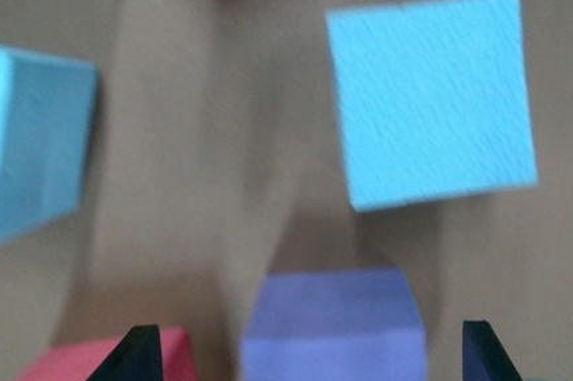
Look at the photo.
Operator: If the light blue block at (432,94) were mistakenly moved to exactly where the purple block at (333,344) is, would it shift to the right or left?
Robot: left
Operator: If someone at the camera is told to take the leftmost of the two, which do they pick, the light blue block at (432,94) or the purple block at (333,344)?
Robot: the purple block
